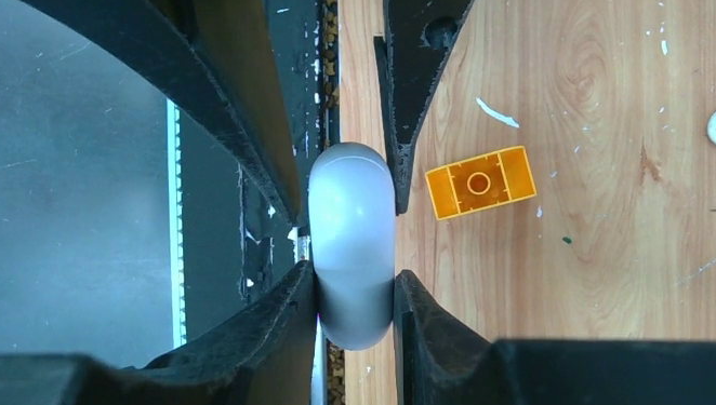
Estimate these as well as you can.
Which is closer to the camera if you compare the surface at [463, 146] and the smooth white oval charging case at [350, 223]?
The smooth white oval charging case at [350, 223]
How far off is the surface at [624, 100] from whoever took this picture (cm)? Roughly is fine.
Approx. 29 cm
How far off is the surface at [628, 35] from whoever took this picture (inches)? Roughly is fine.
Approx. 11 in
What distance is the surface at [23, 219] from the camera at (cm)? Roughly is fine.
Approx. 42 cm
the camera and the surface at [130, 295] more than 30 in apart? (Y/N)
N
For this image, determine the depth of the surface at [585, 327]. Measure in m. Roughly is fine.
Approx. 0.29 m
